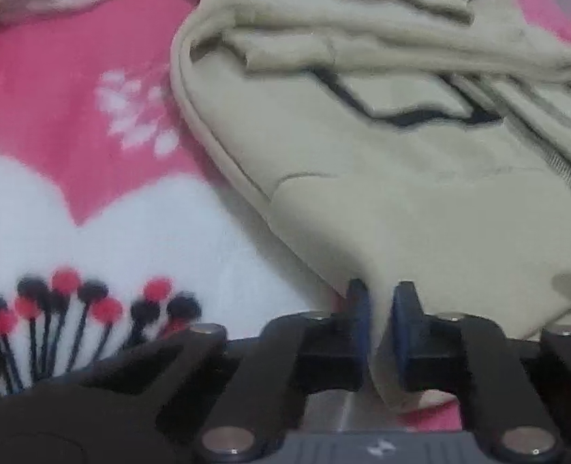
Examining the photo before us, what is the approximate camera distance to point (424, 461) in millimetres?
59

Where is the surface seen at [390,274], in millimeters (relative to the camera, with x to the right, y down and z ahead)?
(34, 14, 163)

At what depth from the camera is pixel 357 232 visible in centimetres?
17.2

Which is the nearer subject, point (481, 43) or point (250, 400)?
point (250, 400)

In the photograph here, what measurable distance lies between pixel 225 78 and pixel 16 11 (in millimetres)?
156

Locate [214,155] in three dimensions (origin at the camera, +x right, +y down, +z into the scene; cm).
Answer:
(-3.1, -3.2, 21.3)

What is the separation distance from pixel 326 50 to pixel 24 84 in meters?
0.186

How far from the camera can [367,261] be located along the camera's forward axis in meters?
0.162

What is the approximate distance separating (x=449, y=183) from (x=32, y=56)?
0.782 ft

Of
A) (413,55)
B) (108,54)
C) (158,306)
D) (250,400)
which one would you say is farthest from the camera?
(413,55)

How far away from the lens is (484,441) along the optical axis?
0.061 metres

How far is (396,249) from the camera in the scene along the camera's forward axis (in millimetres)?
177

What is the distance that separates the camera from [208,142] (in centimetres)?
21.6

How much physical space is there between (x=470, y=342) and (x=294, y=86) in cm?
21.5

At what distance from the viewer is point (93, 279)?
168mm

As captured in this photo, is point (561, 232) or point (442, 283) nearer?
point (442, 283)

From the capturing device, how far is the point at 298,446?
0.065 metres

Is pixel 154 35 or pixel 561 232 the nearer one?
pixel 561 232

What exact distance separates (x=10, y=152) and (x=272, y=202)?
118 millimetres

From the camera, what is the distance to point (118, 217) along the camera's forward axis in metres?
0.189

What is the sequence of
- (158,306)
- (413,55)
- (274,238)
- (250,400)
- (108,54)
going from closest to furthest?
1. (250,400)
2. (158,306)
3. (274,238)
4. (108,54)
5. (413,55)

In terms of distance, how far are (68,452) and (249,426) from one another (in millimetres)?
26

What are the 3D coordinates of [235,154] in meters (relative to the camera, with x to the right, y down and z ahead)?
(-0.021, -0.032, 0.208)
